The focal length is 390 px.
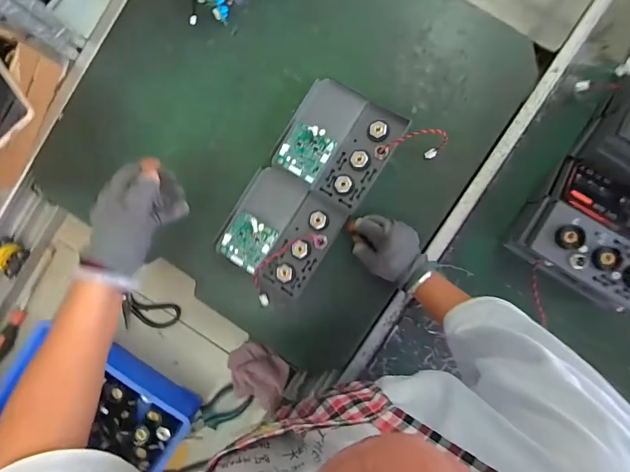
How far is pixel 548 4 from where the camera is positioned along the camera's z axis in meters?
0.602

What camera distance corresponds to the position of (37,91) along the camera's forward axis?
566 mm

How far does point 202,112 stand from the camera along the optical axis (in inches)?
22.98

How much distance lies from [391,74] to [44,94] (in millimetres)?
541

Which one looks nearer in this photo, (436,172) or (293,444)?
(293,444)

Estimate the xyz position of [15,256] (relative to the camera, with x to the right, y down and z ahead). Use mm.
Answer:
(-517, 36, 633)

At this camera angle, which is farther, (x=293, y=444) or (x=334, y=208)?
(x=334, y=208)

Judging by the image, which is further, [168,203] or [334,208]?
[334,208]

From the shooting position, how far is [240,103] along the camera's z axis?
59.2 cm

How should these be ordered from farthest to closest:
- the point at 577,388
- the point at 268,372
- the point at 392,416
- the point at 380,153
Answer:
the point at 268,372
the point at 380,153
the point at 392,416
the point at 577,388

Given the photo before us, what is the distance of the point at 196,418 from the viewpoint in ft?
2.275

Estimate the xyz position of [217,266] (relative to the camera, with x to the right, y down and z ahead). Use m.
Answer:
(-0.157, 0.048, 0.615)

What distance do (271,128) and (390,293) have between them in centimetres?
30.8

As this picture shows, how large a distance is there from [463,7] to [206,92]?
0.391 m

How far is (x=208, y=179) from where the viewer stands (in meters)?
0.601

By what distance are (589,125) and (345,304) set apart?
1.412ft

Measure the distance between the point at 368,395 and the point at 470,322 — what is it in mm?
175

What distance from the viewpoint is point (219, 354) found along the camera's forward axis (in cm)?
69.0

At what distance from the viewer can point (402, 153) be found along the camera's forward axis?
1.965 feet

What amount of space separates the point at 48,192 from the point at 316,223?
17.80 inches

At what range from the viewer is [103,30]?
23.79 inches

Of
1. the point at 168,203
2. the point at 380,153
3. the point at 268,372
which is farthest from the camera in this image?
the point at 268,372

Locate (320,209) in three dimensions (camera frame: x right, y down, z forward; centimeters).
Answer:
(0.5, -4.0, 58.4)
